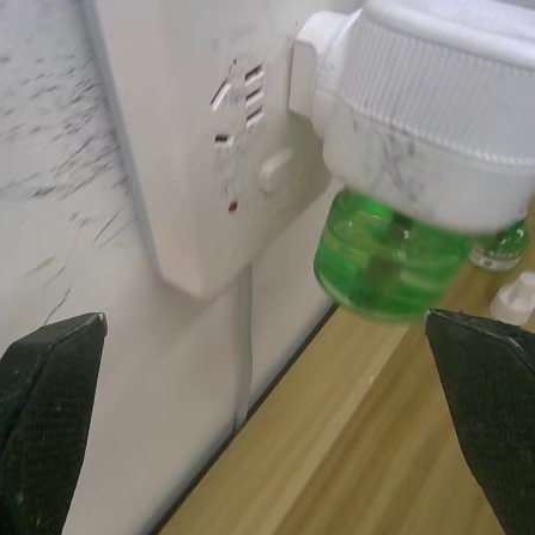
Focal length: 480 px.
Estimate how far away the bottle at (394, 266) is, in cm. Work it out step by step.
True size ≈ 4.2 cm
Edge pixels: (321, 238), (448, 288)
Size in pixels = √((448 − 321)² + (288 − 238)²) = 136 px
Distance = focal length × true size ÷ size in pixels = 480 × 4.2 ÷ 136 = 14.8 cm
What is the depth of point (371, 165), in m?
0.114
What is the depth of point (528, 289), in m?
0.337
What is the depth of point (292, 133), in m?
0.146
